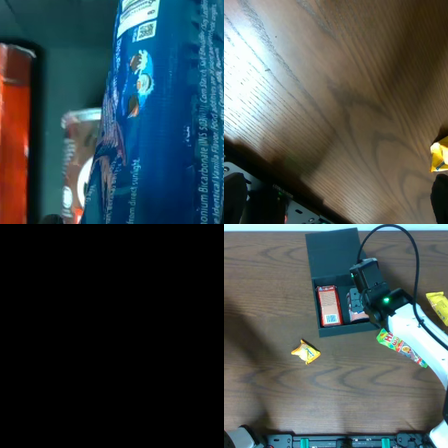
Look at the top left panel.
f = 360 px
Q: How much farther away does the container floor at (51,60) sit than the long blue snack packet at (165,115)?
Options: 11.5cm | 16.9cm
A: 16.9cm
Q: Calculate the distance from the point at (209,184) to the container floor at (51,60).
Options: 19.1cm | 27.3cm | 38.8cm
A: 19.1cm
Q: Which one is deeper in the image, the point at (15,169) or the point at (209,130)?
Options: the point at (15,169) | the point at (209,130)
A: the point at (15,169)
